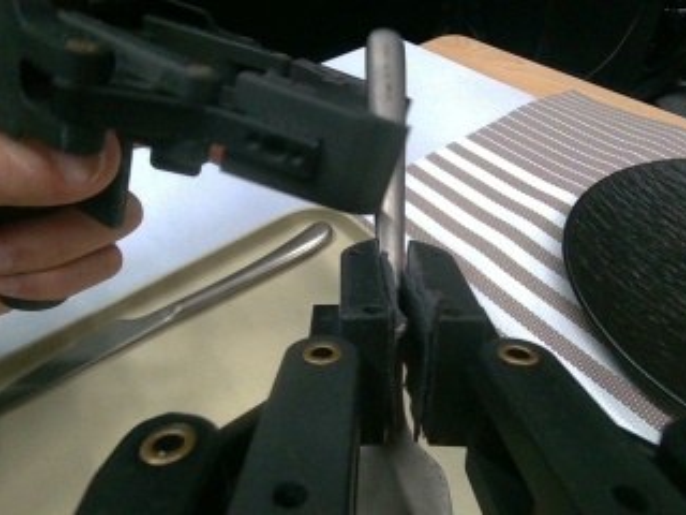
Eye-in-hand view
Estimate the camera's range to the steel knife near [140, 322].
about 26.7 centimeters

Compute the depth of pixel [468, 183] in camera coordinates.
about 34.0 centimeters

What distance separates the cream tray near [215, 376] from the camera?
about 24.2 centimeters

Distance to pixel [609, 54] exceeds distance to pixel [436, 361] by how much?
about 122.1 centimeters

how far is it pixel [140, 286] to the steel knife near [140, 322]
about 2.3 centimeters

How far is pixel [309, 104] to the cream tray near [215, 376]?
about 18.1 centimeters

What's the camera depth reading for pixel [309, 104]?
about 9.9 centimeters

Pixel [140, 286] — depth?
about 27.8 centimeters

